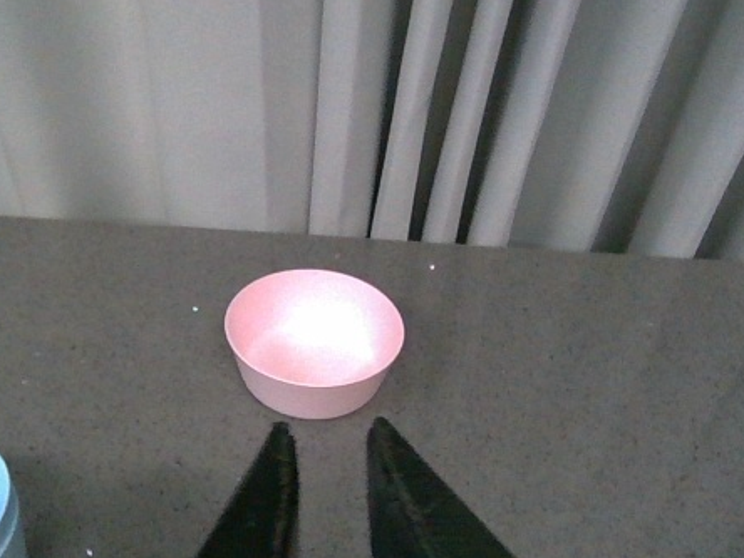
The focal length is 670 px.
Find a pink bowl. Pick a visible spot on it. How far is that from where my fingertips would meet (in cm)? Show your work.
Where the fingertips would meet: pixel (326, 437), depth: about 10.0 cm
Pink bowl: pixel (315, 337), depth: about 49.4 cm
Ahead = object depth - fingertip depth = 49.4 - 10.0 = 39.4 cm
Right of the fingertips: about 2.3 cm
Down from the fingertips: about 1.4 cm
Distance = sqrt(ahead^2 + right^2 + down^2) = sqrt(39.4^2 + 2.3^2 + 1.4^2) = 39.5 cm
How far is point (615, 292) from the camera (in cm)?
55.6
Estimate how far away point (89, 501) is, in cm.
38.1
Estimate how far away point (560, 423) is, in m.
0.436
